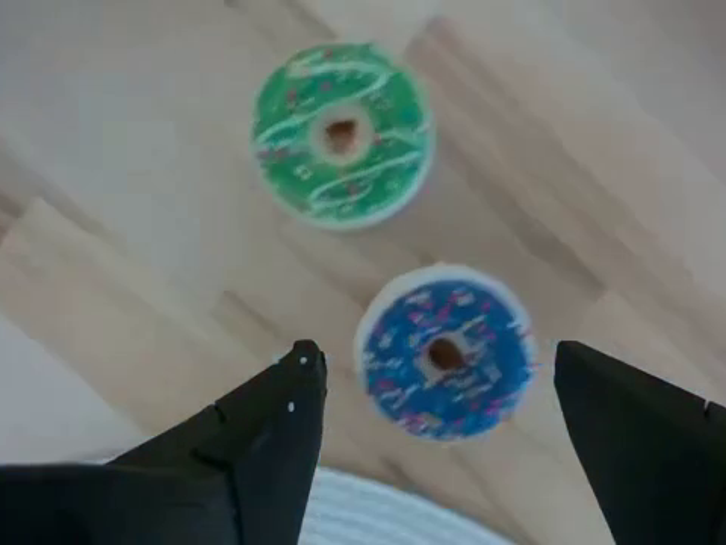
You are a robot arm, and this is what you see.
- Relative to where the hand is now, is the small green donut at pixel (344, 138) left or right?
- left
- Is moving up or moving down in the wrist cam view what aims the gripper at the small green donut at pixel (344, 138)?
- up
- how far in front of the tool tip is the small blue sprinkled donut at pixel (442, 351), along the approach
A rough figure will do. Write numbers in words.
- two centimetres
- Along the approach direction, how far must the gripper still advance to reach the small green donut at pixel (344, 138)? A rough figure will do. Write numbers in words.
- four centimetres
